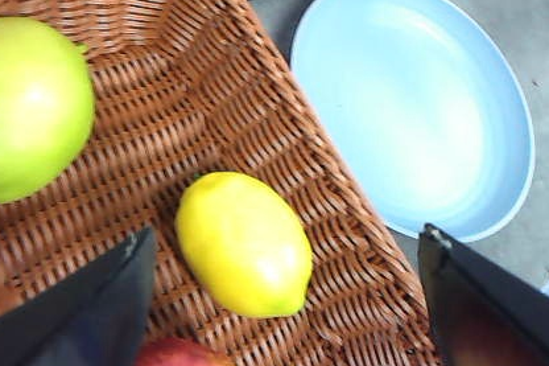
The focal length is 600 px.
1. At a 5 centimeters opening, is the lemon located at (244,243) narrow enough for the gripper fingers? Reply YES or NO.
NO.
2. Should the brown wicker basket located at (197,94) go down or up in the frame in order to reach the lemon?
Down.
